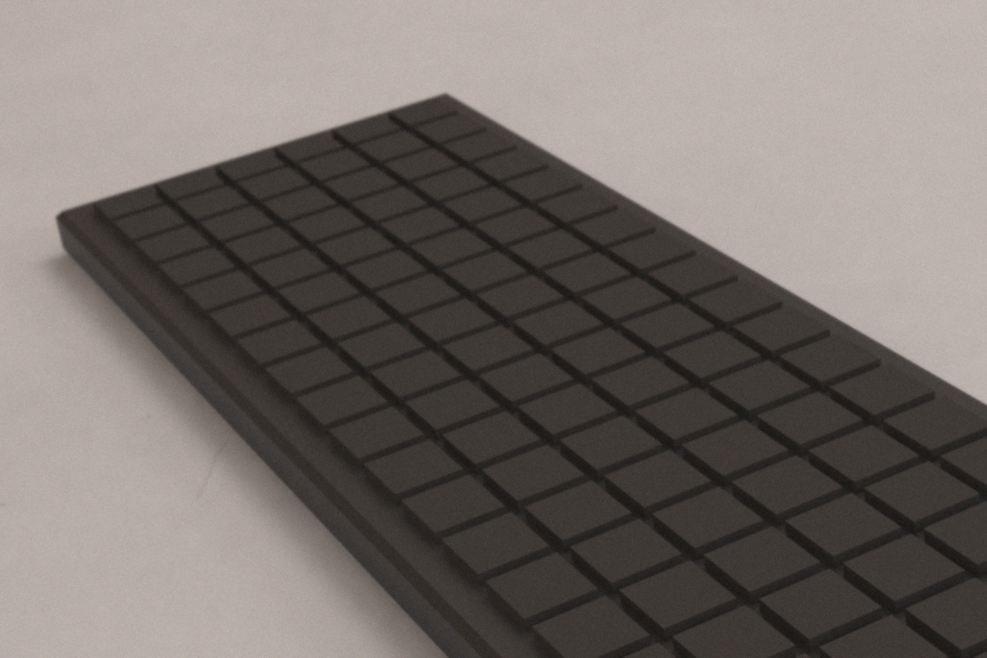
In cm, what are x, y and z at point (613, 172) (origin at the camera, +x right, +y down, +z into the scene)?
(3.5, -4.6, 62.7)

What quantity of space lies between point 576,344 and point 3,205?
0.25 meters

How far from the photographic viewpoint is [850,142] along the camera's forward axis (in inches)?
24.56

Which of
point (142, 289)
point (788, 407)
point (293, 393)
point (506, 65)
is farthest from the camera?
point (506, 65)

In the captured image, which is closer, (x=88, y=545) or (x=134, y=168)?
(x=88, y=545)

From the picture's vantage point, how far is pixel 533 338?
502mm

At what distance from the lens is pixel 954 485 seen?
1.383 feet

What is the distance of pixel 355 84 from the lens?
724 millimetres

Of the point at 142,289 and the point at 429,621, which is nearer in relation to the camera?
the point at 429,621

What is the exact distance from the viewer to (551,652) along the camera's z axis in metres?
0.39

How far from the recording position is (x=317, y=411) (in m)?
0.48

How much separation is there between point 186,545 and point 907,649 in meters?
0.17

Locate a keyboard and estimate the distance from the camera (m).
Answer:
(554,401), 0.473 m

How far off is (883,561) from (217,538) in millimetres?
152

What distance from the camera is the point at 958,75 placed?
0.66m

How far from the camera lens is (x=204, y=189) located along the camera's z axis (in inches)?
24.08

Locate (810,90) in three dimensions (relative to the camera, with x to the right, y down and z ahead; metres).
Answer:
(0.099, -0.074, 0.665)

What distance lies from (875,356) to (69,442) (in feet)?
0.64
